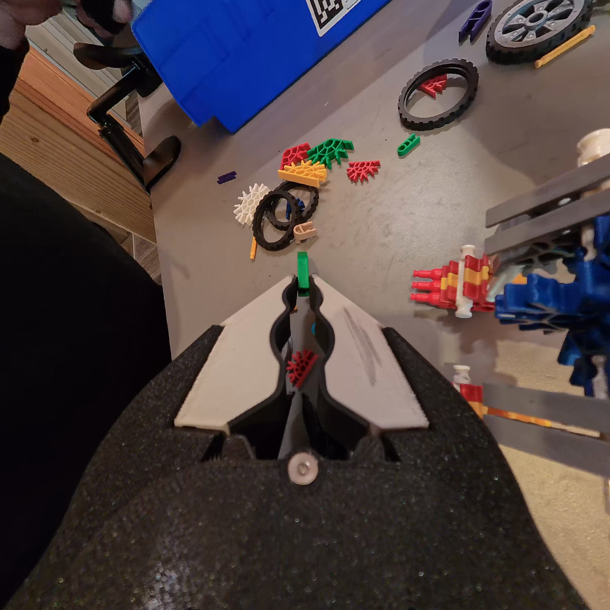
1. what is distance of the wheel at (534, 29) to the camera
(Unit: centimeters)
~14.5 cm
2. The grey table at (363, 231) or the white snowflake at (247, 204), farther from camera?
the white snowflake
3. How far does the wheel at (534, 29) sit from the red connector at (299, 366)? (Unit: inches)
~9.2 in
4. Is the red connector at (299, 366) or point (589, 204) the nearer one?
point (589, 204)
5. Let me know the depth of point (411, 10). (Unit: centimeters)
~20.1 cm
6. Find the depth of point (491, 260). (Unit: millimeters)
~102 mm
